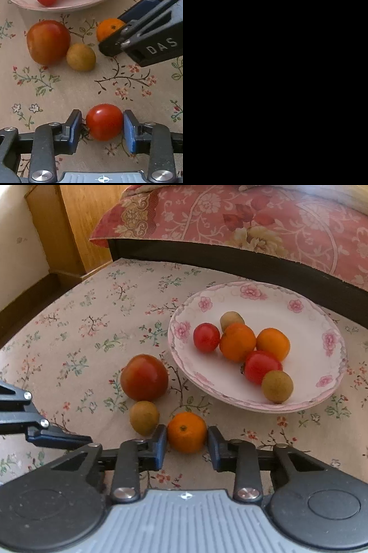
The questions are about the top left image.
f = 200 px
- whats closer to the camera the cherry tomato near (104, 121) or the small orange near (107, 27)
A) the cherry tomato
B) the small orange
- A
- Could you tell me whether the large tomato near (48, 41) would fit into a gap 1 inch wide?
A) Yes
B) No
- B
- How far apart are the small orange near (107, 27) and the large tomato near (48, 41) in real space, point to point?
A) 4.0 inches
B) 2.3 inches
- B
